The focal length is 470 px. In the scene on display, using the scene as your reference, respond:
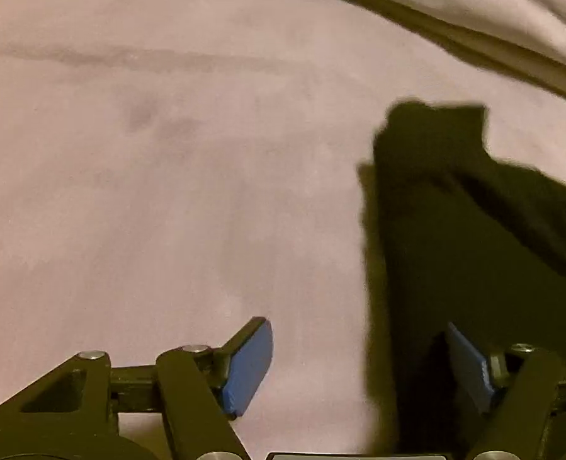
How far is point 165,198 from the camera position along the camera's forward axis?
212 millimetres

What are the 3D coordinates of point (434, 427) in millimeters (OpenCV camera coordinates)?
(48, 66, 142)

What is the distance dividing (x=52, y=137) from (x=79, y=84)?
0.128ft

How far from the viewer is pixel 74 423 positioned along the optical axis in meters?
0.071

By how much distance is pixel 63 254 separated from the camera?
7.18 inches

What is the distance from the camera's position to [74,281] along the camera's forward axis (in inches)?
6.99

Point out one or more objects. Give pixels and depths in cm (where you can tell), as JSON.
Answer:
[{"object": "black garment", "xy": [514, 251]}, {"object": "purple bed sheet", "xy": [104, 150], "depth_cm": 21.7}]

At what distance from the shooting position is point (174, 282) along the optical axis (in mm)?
190

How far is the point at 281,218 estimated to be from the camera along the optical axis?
22.3 centimetres

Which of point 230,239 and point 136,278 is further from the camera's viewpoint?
point 230,239

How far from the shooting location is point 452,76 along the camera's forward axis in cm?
35.9

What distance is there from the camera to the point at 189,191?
8.55 inches

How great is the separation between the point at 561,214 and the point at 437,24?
0.247 m

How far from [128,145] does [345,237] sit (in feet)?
0.381

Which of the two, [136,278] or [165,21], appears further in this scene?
[165,21]

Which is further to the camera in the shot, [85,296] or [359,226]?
[359,226]

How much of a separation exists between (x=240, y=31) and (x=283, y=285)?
0.625 feet

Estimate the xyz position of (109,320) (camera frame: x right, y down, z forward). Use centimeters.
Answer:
(-6.8, 3.5, 17.3)
